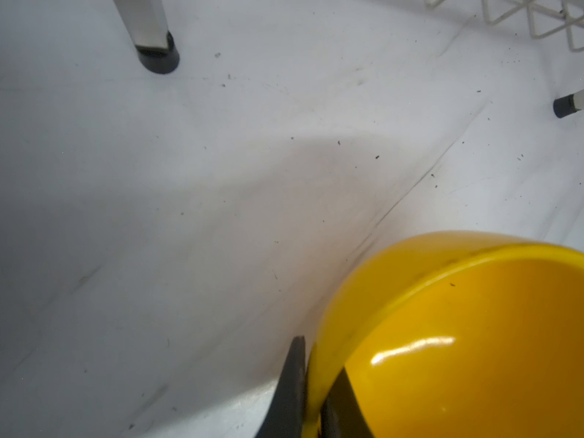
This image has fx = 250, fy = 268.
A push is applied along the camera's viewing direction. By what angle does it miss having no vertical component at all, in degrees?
75°

